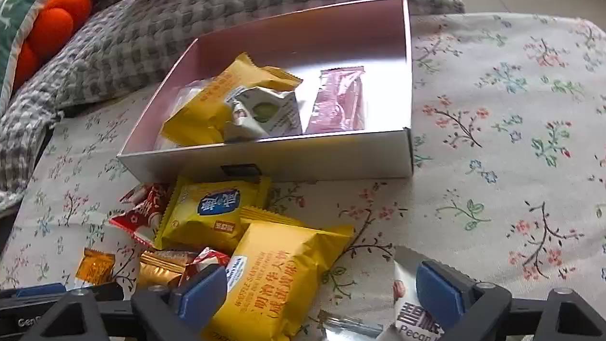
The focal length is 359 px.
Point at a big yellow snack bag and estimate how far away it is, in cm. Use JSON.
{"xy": [271, 286], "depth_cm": 17.2}
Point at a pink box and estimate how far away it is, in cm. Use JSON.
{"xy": [275, 159], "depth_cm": 25.0}
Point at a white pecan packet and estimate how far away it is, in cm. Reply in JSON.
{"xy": [407, 320], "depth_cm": 14.6}
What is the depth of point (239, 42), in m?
0.389
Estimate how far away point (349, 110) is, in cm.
25.8
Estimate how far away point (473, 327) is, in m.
0.071
